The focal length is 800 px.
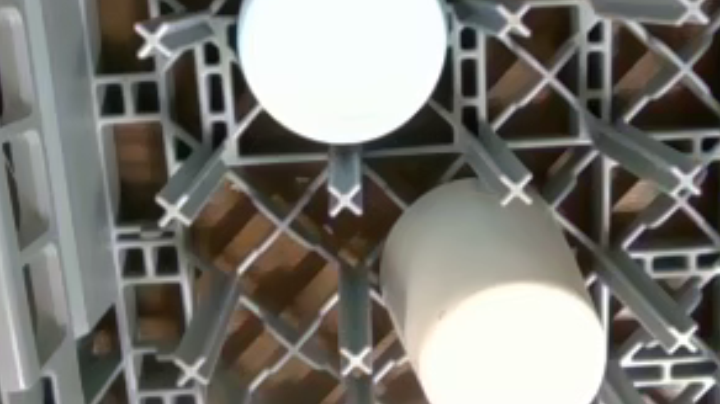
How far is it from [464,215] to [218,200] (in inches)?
4.31

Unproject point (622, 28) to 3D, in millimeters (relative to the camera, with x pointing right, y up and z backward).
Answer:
(104, 69, -312)

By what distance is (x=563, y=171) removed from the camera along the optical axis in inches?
12.80

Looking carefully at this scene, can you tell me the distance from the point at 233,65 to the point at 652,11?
155 millimetres

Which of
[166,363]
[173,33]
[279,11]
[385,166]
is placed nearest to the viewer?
[279,11]

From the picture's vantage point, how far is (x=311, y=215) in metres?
0.34

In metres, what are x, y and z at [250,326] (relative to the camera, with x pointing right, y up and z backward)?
(-0.047, -0.054, -0.351)

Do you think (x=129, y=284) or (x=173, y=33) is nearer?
(x=173, y=33)

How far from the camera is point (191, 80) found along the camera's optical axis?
31.5 centimetres

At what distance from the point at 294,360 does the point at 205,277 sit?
0.182 feet

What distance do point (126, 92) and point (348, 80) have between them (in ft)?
0.41

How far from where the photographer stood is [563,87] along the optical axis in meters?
0.31

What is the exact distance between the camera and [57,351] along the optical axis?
27.7cm

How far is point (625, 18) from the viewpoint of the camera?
0.918 ft

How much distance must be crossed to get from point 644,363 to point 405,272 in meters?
0.13

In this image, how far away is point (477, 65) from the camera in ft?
1.02

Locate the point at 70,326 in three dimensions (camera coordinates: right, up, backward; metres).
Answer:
(-0.102, -0.044, -0.286)

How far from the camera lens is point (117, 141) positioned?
330 millimetres

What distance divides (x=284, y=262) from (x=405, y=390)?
7.8 cm

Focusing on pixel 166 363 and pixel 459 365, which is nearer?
pixel 459 365

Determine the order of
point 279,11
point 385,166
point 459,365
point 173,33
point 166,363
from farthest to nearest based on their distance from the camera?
point 166,363 → point 385,166 → point 173,33 → point 459,365 → point 279,11

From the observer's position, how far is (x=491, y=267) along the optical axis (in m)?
0.25
